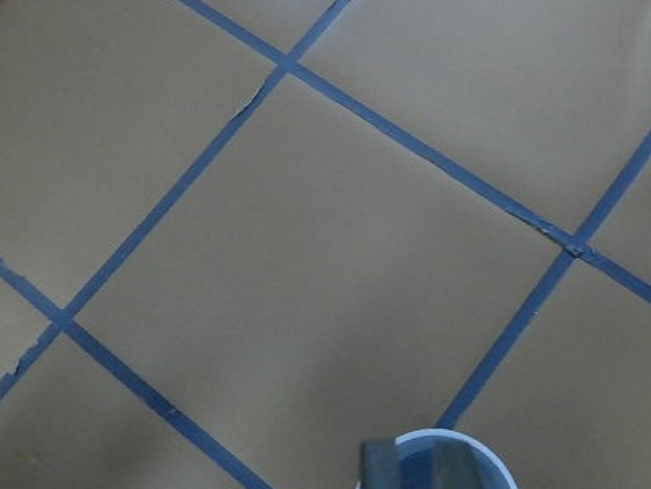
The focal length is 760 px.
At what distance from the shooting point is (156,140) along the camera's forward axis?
0.546 metres

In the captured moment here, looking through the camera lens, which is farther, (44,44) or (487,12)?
(44,44)

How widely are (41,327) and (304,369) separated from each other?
0.180 metres

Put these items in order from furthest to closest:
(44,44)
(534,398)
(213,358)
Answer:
(44,44) > (213,358) > (534,398)

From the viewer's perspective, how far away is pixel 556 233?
0.484 m

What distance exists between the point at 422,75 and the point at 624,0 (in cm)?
15.6

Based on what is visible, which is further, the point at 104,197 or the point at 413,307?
the point at 104,197

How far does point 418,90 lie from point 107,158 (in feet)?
0.744

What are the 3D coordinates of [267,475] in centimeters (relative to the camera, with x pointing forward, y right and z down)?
(46.2, -3.5, 13.9)

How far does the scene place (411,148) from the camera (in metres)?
0.518

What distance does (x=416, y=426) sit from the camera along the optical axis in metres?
0.458

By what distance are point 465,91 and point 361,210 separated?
0.374 ft

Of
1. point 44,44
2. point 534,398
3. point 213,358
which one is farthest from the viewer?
point 44,44

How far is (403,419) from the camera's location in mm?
461

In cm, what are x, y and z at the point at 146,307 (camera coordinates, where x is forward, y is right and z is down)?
(50.7, -11.8, 4.2)

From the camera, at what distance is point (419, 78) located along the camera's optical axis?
1.750ft

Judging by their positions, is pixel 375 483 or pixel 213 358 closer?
pixel 375 483

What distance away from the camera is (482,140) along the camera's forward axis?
0.512 metres

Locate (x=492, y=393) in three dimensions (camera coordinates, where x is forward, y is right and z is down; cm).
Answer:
(45.8, 10.2, 9.1)

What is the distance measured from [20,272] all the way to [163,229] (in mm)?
102

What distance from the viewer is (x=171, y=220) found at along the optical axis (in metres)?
0.524

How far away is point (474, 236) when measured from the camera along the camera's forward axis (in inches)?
19.34

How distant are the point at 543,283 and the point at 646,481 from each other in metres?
0.129
